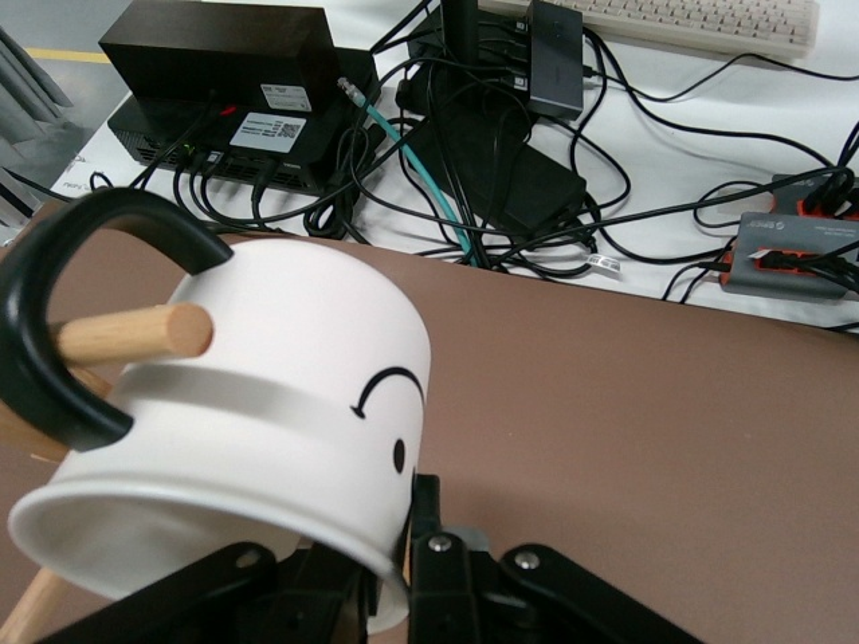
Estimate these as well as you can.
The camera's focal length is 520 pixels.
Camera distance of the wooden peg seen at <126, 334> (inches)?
I'd estimate 3.6 inches.
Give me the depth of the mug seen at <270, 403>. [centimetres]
Roughly 11.2 centimetres from the viewpoint.
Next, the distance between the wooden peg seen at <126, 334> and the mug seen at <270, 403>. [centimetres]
The distance is about 3.1 centimetres.
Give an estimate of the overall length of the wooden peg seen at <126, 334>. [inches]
It measures roughly 1.1 inches.
